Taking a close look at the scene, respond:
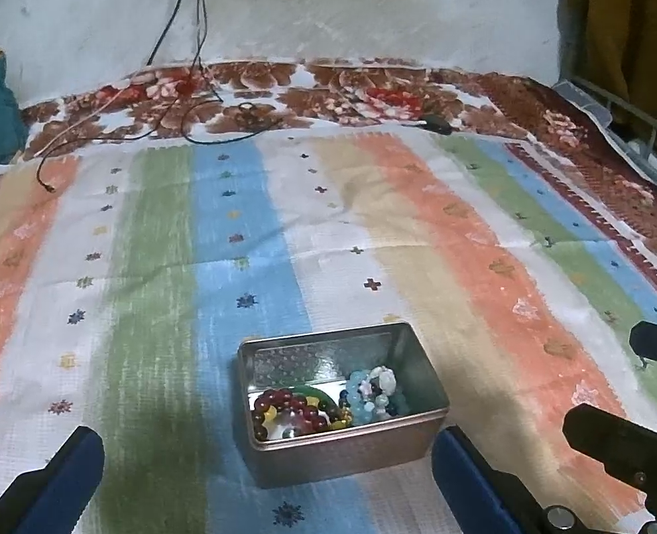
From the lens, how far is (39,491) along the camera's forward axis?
6.2 cm

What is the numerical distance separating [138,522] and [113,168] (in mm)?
604

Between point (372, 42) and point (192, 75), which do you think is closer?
point (192, 75)

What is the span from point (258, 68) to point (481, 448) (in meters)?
0.99

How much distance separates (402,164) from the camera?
28.57 inches

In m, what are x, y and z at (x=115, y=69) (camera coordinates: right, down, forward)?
(-0.542, -0.553, 0.897)

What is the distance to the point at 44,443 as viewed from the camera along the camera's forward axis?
25.5 centimetres

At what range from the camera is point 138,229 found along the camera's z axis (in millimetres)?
506

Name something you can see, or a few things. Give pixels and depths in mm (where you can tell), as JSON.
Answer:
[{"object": "floral bedspread", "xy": [327, 87], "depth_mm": 962}, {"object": "small open metal tin", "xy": [419, 376], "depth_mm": 312}, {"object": "pale blue bead bracelet", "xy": [376, 396]}, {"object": "striped mat", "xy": [161, 346], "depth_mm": 357}]

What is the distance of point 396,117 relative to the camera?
925mm

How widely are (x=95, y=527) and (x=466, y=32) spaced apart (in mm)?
1397

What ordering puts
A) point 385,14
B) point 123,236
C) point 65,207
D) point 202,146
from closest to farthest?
1. point 123,236
2. point 65,207
3. point 202,146
4. point 385,14

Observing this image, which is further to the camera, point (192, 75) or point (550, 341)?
point (192, 75)

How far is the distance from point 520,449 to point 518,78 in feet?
3.94

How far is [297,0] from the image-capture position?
923 mm

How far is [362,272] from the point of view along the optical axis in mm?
473

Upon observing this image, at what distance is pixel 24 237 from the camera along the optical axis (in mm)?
478

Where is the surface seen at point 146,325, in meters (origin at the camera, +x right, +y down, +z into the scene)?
(-0.182, 0.056, 0.377)
